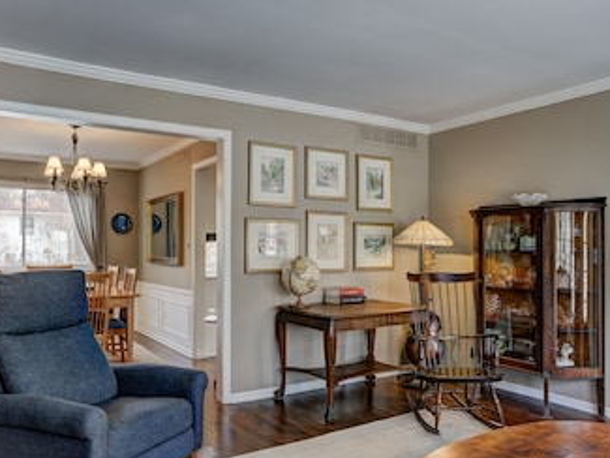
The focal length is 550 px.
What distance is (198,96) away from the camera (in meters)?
4.12

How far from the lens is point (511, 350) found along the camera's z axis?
4.35 meters

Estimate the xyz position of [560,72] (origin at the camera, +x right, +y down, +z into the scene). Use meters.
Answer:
(1.75, -1.08, 3.94)

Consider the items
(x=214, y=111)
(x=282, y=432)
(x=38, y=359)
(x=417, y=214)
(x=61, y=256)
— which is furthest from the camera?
(x=61, y=256)

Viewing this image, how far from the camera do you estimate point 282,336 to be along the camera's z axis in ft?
14.3

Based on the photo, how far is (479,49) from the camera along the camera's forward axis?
349cm

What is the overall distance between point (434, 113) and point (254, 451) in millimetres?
3321

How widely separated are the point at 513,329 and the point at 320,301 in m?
1.56

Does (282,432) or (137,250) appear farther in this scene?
(137,250)

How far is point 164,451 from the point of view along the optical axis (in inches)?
95.1

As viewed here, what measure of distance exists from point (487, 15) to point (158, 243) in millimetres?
5160

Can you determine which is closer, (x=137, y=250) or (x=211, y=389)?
(x=211, y=389)

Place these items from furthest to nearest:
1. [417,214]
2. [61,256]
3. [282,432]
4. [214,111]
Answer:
[61,256] → [417,214] → [214,111] → [282,432]

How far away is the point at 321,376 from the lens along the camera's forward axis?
4202 mm

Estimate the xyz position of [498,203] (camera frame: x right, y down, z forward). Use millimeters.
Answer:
(1639, -209, 4800)

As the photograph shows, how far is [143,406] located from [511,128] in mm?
3769

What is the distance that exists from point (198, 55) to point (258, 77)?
59 centimetres

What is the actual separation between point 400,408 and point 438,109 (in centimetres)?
254

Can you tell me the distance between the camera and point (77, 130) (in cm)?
548

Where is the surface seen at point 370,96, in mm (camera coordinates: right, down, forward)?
(513, -1056, 4475)

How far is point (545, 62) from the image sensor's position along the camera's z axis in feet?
12.3

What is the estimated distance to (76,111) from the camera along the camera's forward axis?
140 inches

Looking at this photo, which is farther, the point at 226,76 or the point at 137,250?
the point at 137,250
